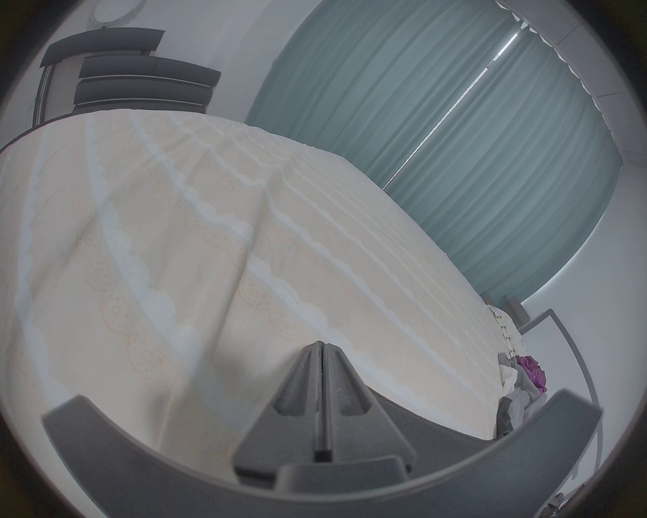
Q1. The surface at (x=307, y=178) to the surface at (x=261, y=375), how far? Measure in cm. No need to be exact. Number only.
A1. 32

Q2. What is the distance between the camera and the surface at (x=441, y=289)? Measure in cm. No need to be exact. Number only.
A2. 38

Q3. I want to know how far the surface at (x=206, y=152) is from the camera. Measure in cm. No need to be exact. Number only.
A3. 19

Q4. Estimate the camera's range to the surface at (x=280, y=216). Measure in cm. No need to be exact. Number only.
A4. 18

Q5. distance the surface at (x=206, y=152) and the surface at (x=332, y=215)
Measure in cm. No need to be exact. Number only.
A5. 20

